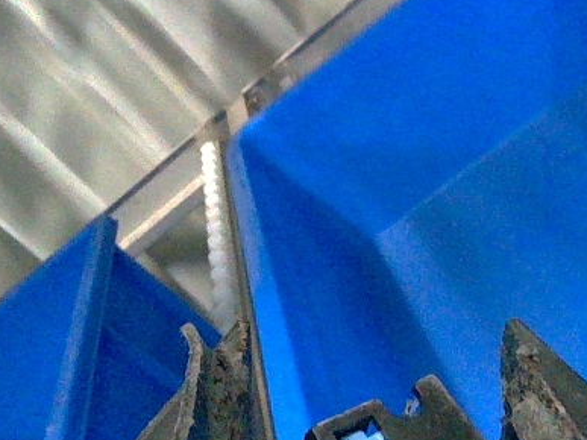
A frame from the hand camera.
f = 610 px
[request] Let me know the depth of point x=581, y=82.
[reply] 19.7 inches.
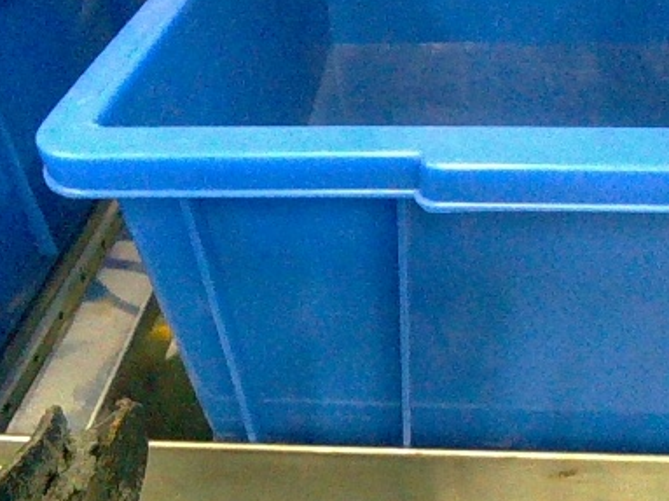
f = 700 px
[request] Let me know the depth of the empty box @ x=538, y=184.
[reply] 7.0 inches.
